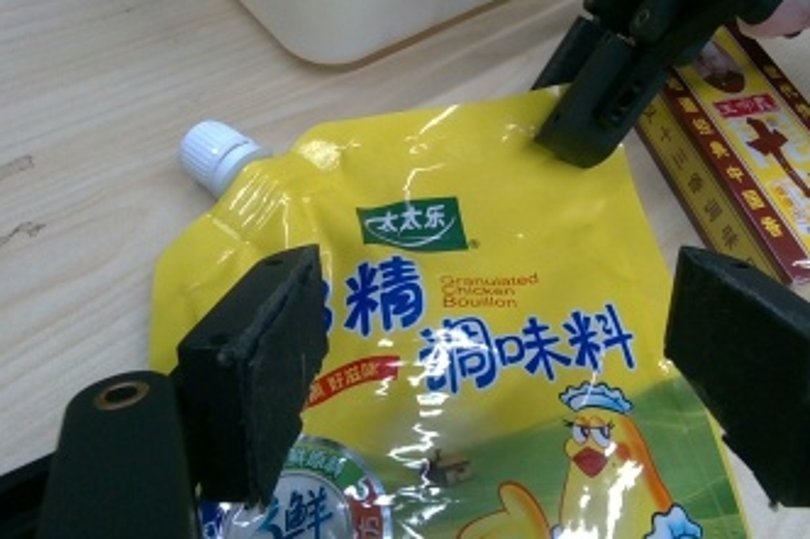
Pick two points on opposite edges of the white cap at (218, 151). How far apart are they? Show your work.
Actual size ~ 1.9 cm
Edges: (194, 176), (237, 133)
Size in pixels = sqrt((237 - 194)**2 + (176 - 133)**2) = 61 px
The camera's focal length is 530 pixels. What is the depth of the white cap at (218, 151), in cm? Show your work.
Distance = focal length * actual size / size in pixels = 530 * 1.9 / 61 = 16.5 cm
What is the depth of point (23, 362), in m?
0.139
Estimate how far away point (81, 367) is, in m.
0.141
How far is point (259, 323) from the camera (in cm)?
7.1
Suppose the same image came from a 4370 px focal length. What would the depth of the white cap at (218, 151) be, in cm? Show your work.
Distance = focal length * actual size / size in pixels = 4370 * 1.9 / 61 = 136.1 cm
